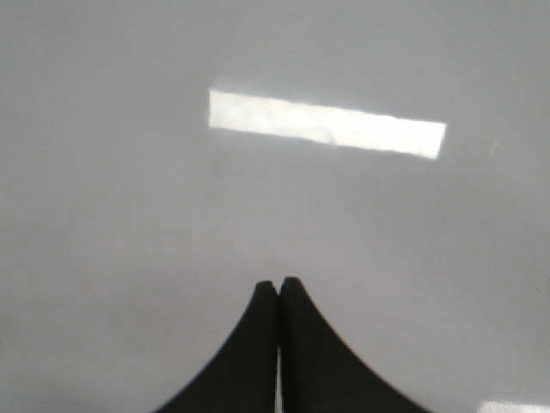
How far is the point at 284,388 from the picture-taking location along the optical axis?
0.328 feet

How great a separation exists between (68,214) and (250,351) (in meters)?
0.16

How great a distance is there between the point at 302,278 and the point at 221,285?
0.127 ft

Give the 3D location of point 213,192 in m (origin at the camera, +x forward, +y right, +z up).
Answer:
(0.207, -0.032, 0.003)

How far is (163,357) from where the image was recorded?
192 millimetres

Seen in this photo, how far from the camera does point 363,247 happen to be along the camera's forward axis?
207 millimetres

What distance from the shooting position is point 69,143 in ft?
0.69

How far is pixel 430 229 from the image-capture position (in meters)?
0.21

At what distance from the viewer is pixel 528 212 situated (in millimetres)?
214

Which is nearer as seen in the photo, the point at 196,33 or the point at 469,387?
the point at 469,387

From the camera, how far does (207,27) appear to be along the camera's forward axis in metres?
0.24

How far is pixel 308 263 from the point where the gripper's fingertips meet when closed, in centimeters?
8.6

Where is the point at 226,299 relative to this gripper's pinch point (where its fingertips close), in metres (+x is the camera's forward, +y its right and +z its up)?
(0.077, -0.025, -0.015)

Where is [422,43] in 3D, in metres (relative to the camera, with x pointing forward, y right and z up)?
(0.242, 0.082, 0.088)

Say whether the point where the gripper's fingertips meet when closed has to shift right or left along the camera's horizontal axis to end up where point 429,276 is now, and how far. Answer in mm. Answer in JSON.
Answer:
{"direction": "right", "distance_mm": 72}

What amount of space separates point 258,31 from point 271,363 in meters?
0.20

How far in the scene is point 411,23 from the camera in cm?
24.5

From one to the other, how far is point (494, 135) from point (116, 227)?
0.653ft

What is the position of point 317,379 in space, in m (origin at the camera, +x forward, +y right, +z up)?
(0.070, 0.006, -0.030)

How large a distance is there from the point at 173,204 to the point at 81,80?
0.09 meters

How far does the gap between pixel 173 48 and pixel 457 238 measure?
0.587ft

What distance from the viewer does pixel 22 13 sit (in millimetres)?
233

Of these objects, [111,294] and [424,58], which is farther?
[424,58]

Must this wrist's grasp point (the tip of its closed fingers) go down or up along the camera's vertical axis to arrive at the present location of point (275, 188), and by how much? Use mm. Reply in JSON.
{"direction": "up", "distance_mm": 36}
